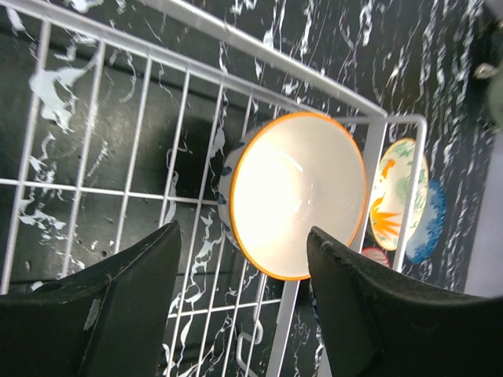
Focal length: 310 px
To group a napkin with the dish rack at 49,13, which side of the photo, left or right, should it be placed on?
Answer: left
When the dish rack at 49,13 is dragged toward the photo's centre, which side of it leads, right or left?
Answer: right
